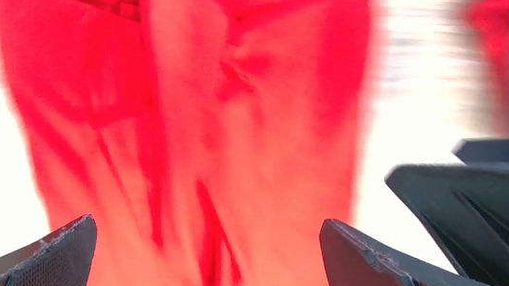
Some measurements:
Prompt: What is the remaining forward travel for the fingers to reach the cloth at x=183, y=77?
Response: 14.6 cm.

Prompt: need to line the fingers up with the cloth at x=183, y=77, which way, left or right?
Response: Left.

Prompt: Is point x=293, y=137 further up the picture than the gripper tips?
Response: Yes.

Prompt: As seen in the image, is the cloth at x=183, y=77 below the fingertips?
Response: No.

